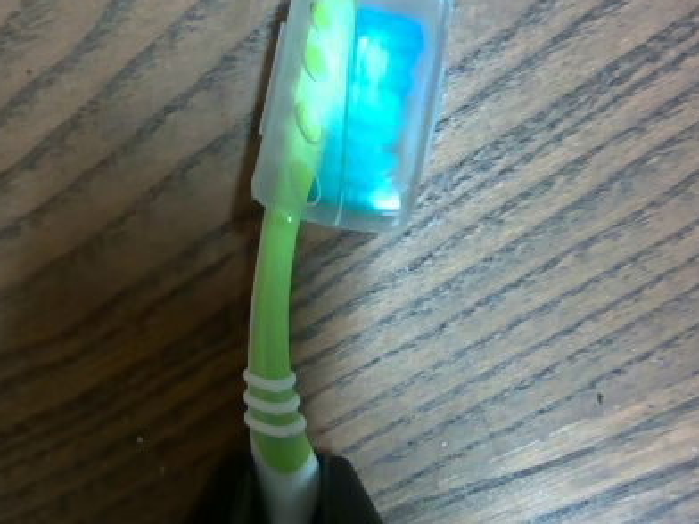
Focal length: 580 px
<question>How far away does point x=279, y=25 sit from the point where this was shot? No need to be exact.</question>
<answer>About 9 centimetres.</answer>
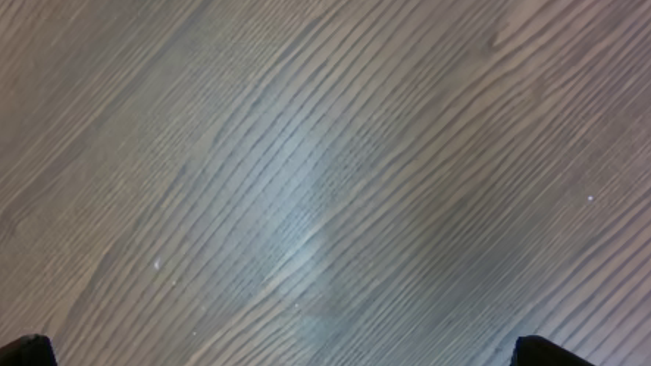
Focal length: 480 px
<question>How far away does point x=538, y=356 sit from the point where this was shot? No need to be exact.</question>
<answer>About 9 centimetres.</answer>
